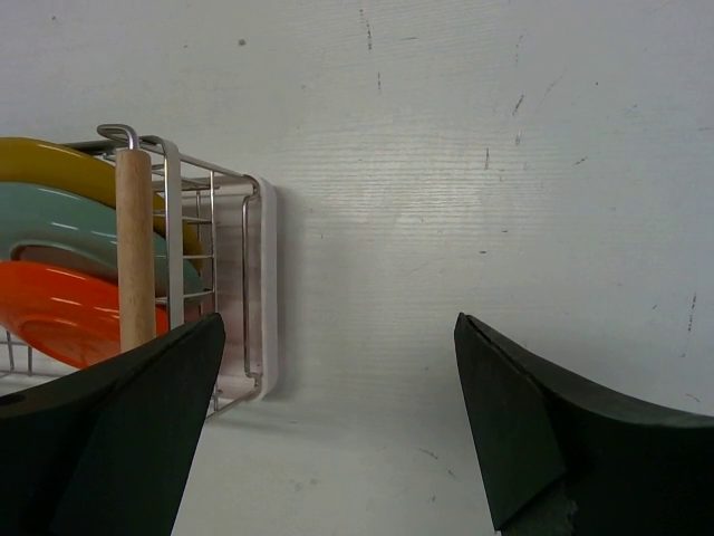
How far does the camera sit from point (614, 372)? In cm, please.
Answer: 30.4cm.
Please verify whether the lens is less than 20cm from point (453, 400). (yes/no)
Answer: No.
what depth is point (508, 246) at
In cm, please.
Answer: 31.9cm.
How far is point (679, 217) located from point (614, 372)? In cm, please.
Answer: 11.4cm.
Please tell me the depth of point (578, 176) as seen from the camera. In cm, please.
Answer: 30.5cm.
